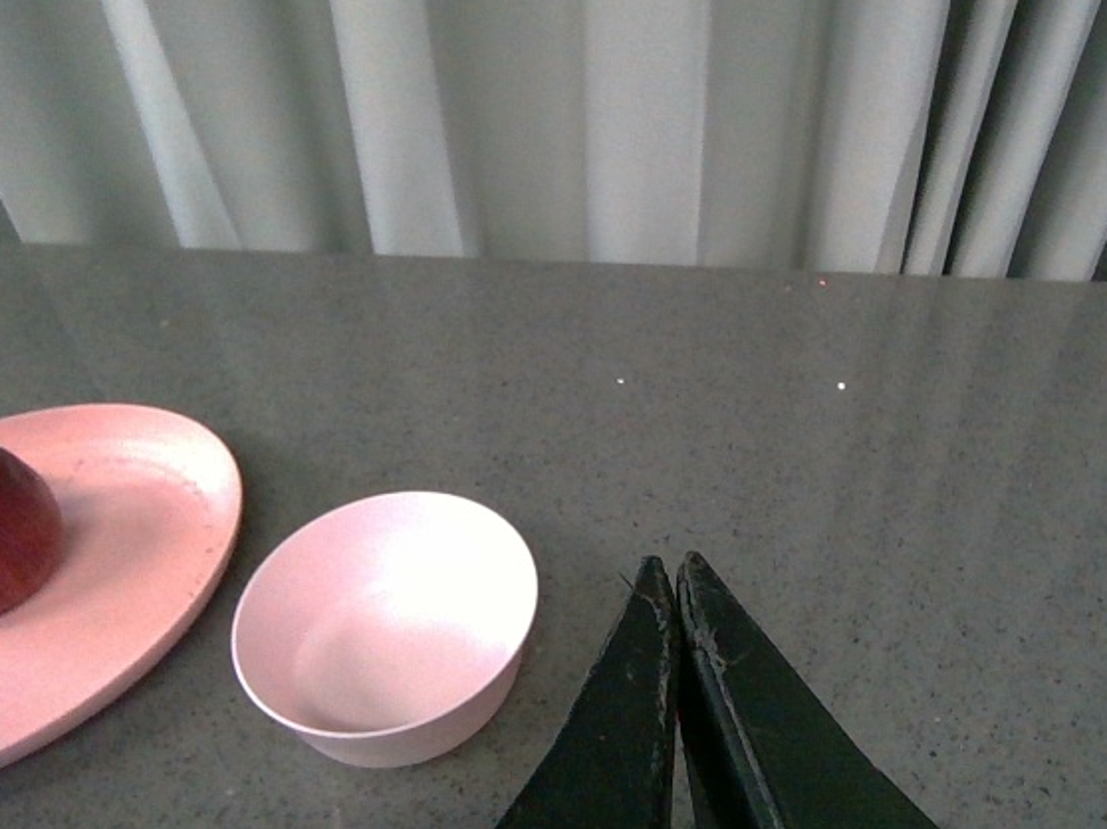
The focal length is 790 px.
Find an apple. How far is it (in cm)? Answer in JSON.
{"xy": [16, 508], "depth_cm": 36.9}
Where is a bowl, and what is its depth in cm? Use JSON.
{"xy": [381, 627], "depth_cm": 36.3}
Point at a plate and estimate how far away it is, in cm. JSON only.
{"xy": [143, 480], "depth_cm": 44.8}
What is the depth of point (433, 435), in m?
0.489
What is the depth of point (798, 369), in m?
0.552
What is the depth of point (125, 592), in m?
0.382
